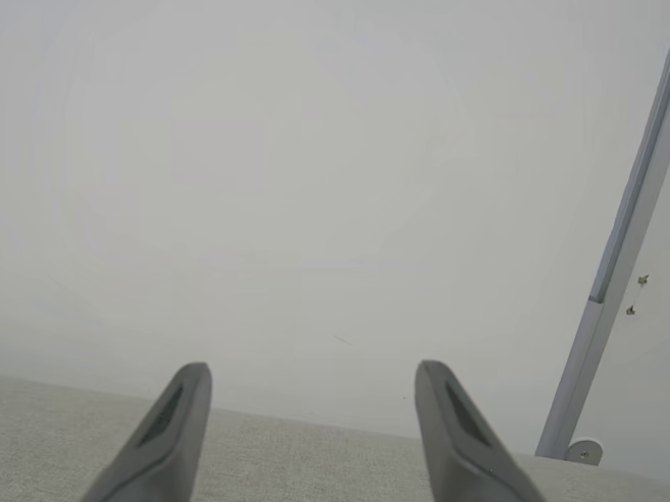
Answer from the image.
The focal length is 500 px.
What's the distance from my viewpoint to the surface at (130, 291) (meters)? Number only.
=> 0.544
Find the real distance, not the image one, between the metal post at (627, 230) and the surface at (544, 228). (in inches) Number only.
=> 4.0
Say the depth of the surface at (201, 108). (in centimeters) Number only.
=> 49.8
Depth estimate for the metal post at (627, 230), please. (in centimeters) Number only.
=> 56.2
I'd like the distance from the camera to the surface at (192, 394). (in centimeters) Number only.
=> 9.4
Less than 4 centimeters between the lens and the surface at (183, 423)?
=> No.
